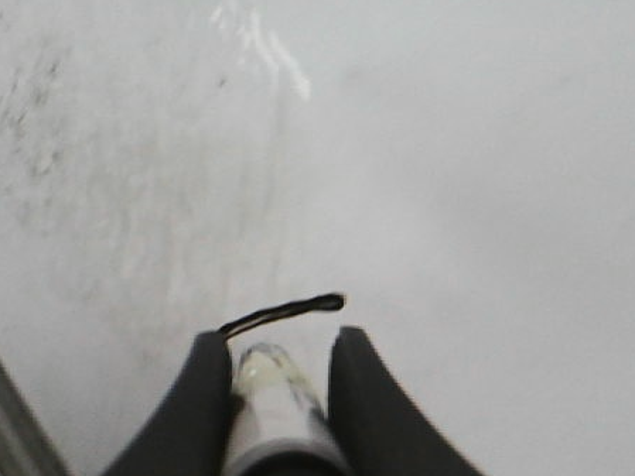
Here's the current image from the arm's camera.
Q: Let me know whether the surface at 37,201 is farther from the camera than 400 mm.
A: no
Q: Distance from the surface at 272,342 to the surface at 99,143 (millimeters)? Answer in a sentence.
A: My estimate is 92 mm.
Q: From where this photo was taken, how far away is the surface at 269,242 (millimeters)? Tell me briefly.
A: Depth: 203 mm.
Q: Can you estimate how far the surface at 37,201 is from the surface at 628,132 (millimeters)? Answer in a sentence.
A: The distance is about 186 mm.
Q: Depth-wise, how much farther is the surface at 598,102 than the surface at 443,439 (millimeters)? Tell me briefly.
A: Close to 87 mm.
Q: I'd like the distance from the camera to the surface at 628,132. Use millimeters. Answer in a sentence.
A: I'd estimate 165 mm.
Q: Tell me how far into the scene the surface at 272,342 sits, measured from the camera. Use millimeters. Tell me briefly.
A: 201 mm from the camera.
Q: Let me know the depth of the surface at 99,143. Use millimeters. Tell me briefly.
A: 231 mm from the camera.
